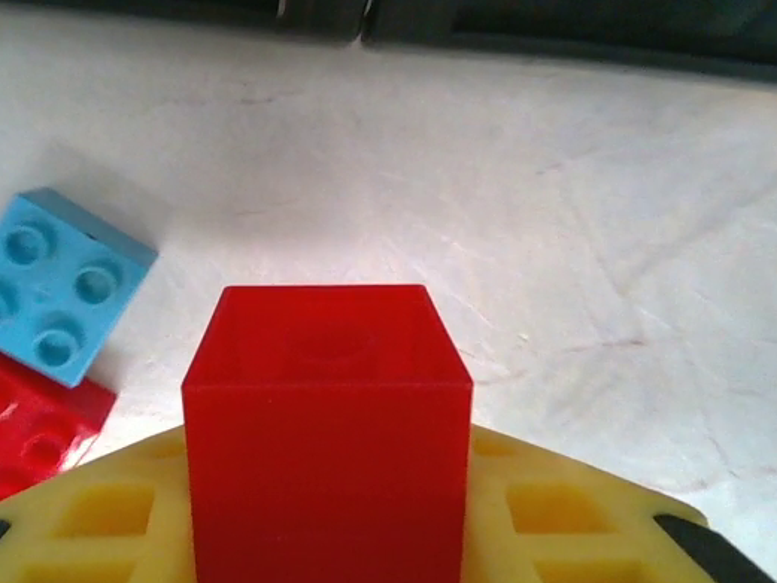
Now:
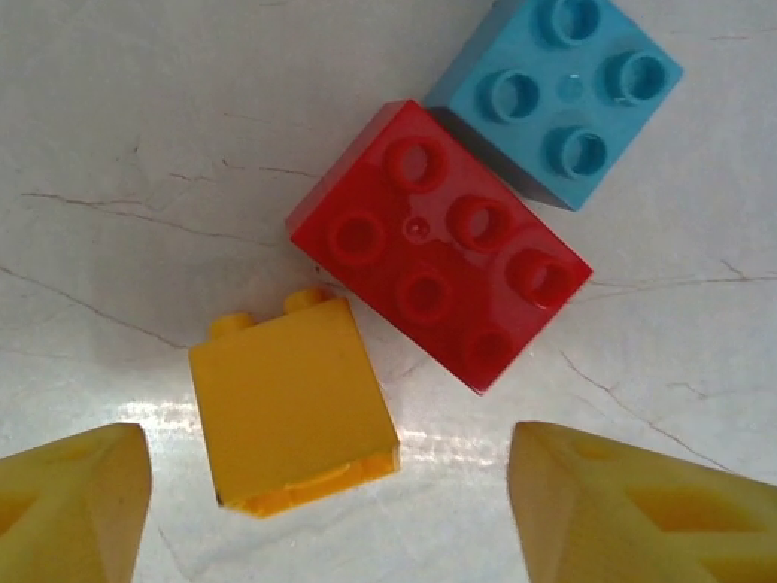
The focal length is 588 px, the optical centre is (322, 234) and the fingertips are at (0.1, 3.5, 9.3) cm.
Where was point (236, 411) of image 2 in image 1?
out of view
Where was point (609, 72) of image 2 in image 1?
[74, 280]
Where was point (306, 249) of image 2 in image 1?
out of view
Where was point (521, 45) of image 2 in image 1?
out of view
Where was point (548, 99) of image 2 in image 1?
[27, 304]
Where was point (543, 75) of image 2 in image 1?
[20, 287]
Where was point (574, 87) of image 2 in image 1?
[48, 293]
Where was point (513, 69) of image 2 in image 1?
out of view
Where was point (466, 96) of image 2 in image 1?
out of view
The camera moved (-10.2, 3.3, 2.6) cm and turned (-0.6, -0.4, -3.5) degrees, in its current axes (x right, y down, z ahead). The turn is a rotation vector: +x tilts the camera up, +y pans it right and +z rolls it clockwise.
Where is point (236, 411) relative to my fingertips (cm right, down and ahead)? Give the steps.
Match in image 1: out of view, so can't triangulate
Depth ~ 10.2 cm
Right of the camera = (x - centre x) * depth / focal length = (236 - 322) * 10.2 / 588 = -1.5 cm
Down from the camera = (y - centre y) * depth / focal length = (411 - 234) * 10.2 / 588 = 3.1 cm
From the fingertips = (right, down, depth) - fingertips = (-1.5, 3.1, 10.2) - (0.1, 3.5, 9.3) = (-1.6, -0.4, 0.9) cm
Between the fingers? maybe
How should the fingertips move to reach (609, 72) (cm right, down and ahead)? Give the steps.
Match in image 1: (74, 280)
Lens distortion: small
Without the rotation = (74, 280) rotated by (0.6, 0.4, 3.5) degrees = (77, 259)
Parallax in x = 77 - 609 = -532 px
Pixels from centre = 77 - 322 = -245 px
Depth = (focal length * move right - pixels from centre * move ahead) / parallax = (588 * (-10.2) - (-245) * 2.6) / (-532) = (-5997.6 - (-637)) / (-532) = -5360.6 / (-532) = 10.1 cm
Right of the camera = (x - centre x) * depth / focal length = (609 - 322) * 10.1 / 588 = 4.9 cm
Down from the camera = (y - centre y) * depth / focal length = (72 - 234) * 10.1 / 588 = -2.8 cm
From the fingertips = (right, down, depth) - fingertips = (4.9, -2.8, 10.1) - (0.1, 3.5, 9.3) = (4.8, -6.3, 0.8) cm
Between the fingers? no
